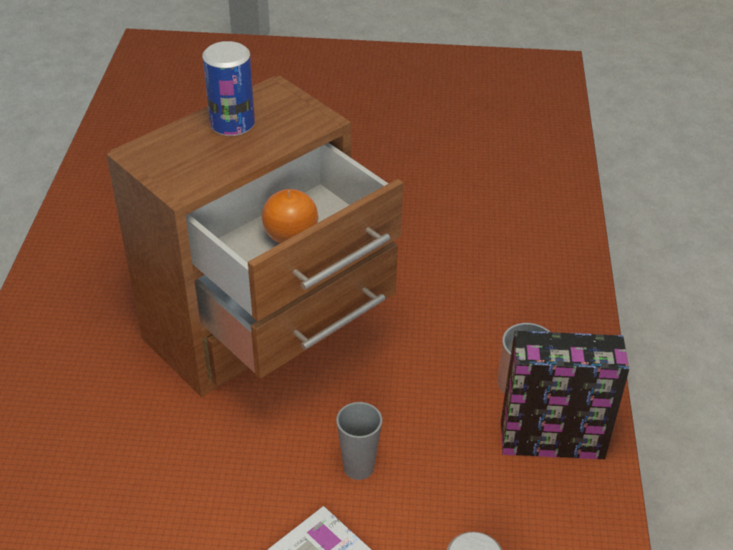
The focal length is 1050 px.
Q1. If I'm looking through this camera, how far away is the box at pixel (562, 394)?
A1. Estimated at 4.9 feet.

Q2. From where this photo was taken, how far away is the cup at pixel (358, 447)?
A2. The cup at pixel (358, 447) sits about 4.9 feet away.

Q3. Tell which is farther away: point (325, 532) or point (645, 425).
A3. Point (645, 425) is deeper.

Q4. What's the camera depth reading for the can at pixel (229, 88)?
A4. Depth: 4.8 feet.

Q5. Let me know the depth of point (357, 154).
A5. That's 7.0 feet.

